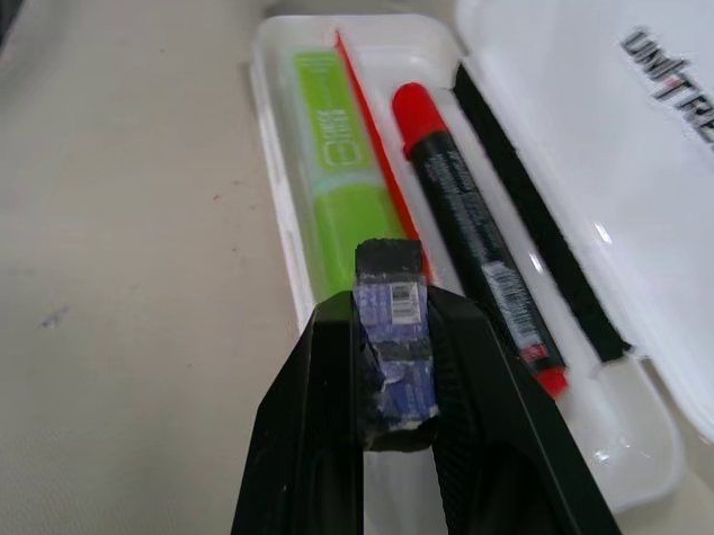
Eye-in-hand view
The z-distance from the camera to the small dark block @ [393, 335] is 3.1 in.
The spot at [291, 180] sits 6.2 in from the camera.
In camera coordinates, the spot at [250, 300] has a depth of 5.7 in.
